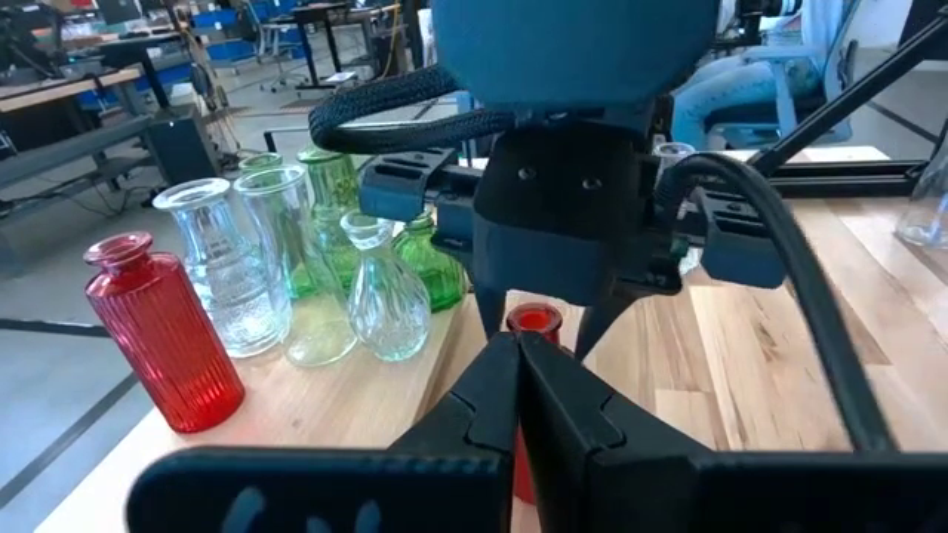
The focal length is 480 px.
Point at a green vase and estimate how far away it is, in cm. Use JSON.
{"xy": [439, 271], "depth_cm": 40.8}
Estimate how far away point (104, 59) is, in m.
3.440
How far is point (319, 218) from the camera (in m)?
0.401
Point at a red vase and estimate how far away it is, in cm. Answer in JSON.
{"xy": [139, 293], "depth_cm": 27.5}
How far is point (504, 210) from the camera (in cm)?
14.6
